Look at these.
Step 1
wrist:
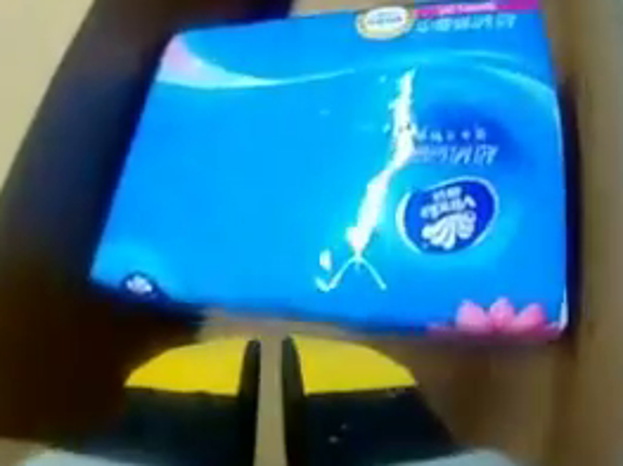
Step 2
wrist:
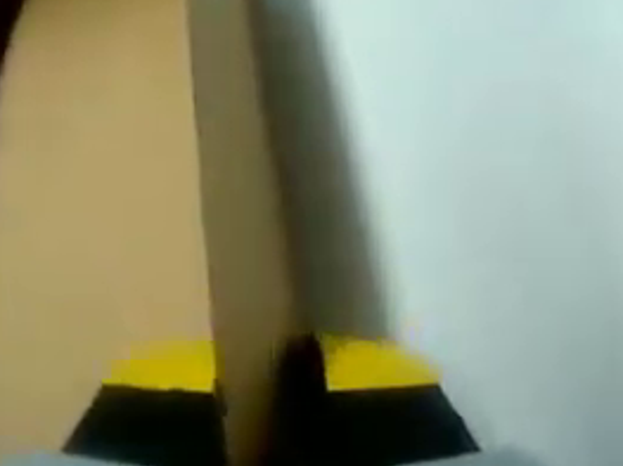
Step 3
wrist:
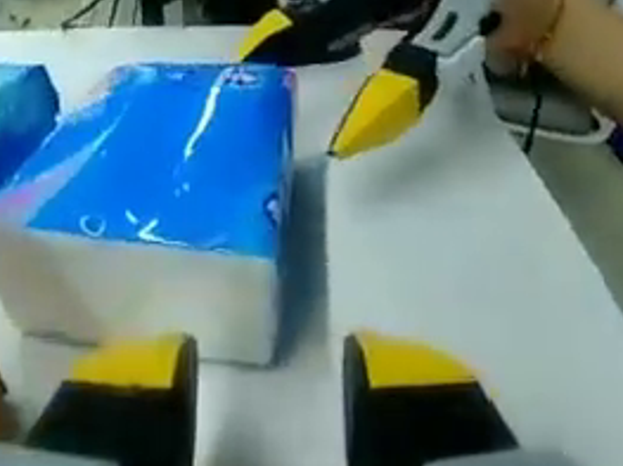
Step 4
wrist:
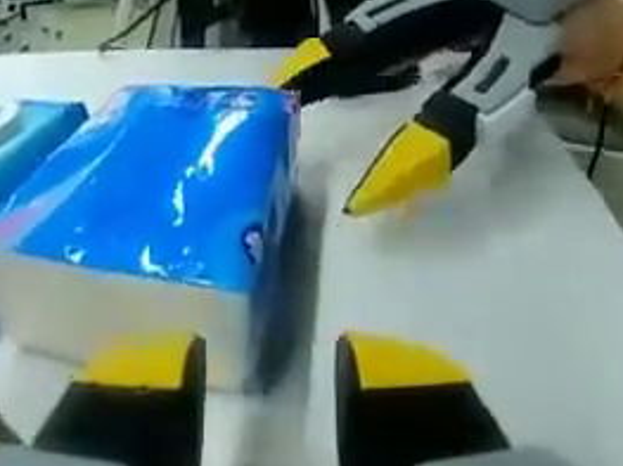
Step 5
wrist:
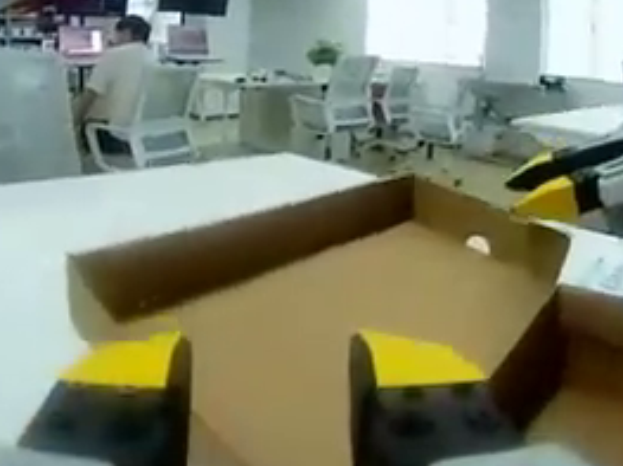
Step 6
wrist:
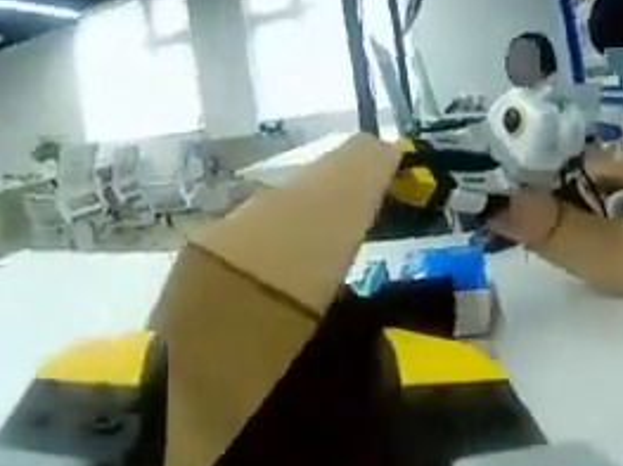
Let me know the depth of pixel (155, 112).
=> 486.2 cm.
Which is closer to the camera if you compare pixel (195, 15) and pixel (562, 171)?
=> Pixel (562, 171).
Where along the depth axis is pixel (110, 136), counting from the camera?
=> 499.2 cm.
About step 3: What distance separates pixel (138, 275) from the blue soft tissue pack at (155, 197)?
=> 2.6 cm.
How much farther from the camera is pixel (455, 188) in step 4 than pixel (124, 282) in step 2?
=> 10.4 cm.
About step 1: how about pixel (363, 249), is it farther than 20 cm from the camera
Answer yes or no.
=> No.
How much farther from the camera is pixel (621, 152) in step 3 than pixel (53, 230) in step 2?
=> 168.9 cm.
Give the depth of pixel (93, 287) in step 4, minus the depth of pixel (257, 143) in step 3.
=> -4.0 cm.
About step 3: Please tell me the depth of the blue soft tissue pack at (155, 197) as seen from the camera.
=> 14.8 cm.
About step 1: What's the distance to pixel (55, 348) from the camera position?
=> 14.3 cm.
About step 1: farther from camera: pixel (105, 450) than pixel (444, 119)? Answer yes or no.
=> No.
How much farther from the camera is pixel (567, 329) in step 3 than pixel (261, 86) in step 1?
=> 3.4 cm.
